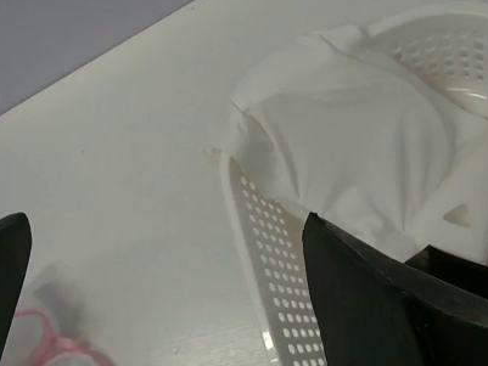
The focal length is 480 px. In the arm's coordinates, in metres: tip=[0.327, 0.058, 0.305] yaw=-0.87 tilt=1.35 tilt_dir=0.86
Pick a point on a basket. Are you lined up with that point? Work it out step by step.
Basket: at (284, 290)
Going straight down, the gripper lands at: (392, 324)
Gap right in the picture ≈ -0.065 m
Gap up in the picture ≈ 0.024 m
Picture right, in the arm's axes = (cos(yaw), sin(yaw)) = (cos(-0.87), sin(-0.87)) = (0.645, -0.764)
Picture up, in the arm's axes = (-sin(yaw), cos(yaw)) = (0.764, 0.645)
Move = gap right × picture right + gap up × picture up = -0.065 × (0.645, -0.764) + 0.024 × (0.764, 0.645) = (-0.024, 0.065) m
Target = tip + move = (0.327, 0.058) + (-0.024, 0.065) = (0.303, 0.123) m
Distance to move = √((-0.024)² + 0.065²) = 0.069 m
Lined up (within 0.02 m)? 0.069 ≥ 0.02, so no
